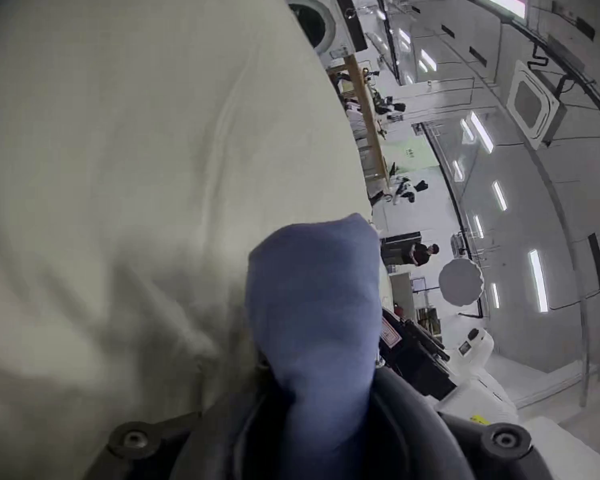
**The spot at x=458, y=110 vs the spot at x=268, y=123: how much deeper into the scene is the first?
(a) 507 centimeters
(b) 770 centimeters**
a

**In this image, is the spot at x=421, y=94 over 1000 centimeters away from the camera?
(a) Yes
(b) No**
b

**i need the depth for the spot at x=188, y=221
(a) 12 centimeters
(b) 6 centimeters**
a

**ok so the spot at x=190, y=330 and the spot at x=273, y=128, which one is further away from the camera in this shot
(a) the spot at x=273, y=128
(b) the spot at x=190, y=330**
a

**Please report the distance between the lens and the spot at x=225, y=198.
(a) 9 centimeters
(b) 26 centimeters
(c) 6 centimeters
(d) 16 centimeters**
d

